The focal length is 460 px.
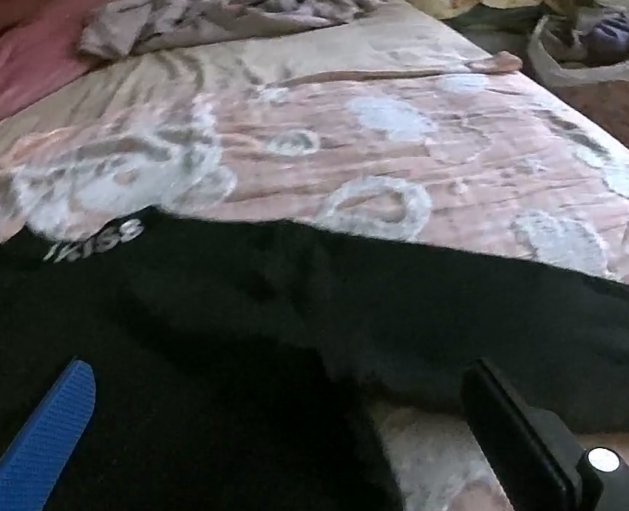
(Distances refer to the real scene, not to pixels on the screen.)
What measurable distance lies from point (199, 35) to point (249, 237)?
722 mm

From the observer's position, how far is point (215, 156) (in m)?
0.482

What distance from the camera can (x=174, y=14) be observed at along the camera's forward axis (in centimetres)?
92.3

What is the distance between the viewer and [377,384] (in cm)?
23.1

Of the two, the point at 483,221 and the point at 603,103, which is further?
the point at 603,103

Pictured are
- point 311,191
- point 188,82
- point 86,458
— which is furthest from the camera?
point 188,82

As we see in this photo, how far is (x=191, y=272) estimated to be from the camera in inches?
13.08

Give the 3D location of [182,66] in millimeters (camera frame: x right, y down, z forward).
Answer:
(-249, -362, 787)

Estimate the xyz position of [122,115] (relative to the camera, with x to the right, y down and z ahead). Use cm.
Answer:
(-28.4, -20.7, 60.9)

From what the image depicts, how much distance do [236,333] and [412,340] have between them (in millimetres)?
110

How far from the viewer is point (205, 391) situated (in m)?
0.256

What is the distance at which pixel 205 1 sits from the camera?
3.053 ft

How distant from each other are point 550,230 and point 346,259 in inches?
6.92

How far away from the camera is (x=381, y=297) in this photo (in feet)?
0.987

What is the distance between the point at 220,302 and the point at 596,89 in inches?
53.21

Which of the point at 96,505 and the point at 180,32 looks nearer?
the point at 96,505

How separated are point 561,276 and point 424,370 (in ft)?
0.450

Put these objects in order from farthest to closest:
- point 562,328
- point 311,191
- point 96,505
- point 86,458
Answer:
point 311,191 > point 562,328 > point 86,458 > point 96,505

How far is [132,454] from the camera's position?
22.4cm

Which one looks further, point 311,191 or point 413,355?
point 311,191

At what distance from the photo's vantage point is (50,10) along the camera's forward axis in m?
1.083

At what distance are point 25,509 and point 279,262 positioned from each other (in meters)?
0.274

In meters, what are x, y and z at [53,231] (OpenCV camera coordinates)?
(-0.257, -0.022, 0.395)
